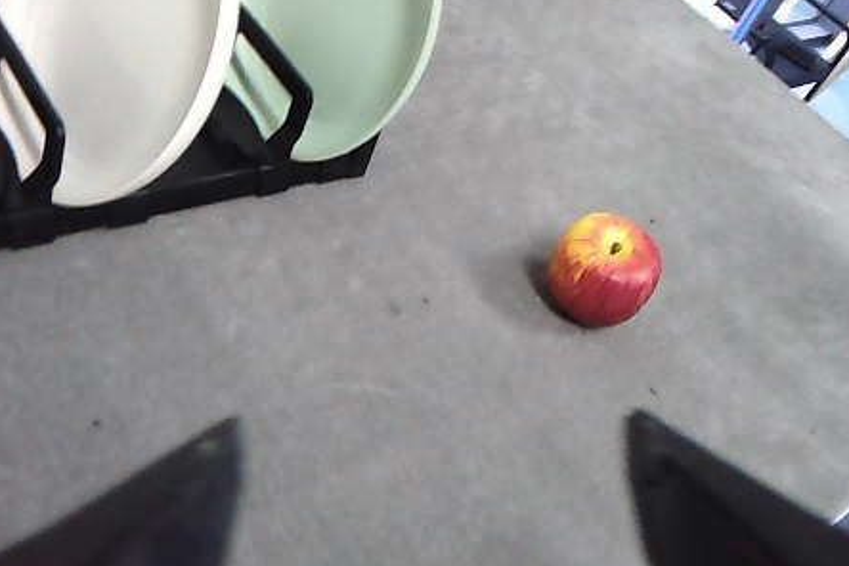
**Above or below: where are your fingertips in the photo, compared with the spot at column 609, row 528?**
Above

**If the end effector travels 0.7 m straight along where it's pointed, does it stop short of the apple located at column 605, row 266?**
No

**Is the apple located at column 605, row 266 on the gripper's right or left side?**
Right

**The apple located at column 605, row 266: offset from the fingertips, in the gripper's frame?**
0.110 m to the right, 0.124 m down, 0.410 m forward

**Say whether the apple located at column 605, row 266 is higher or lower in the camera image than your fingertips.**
Higher

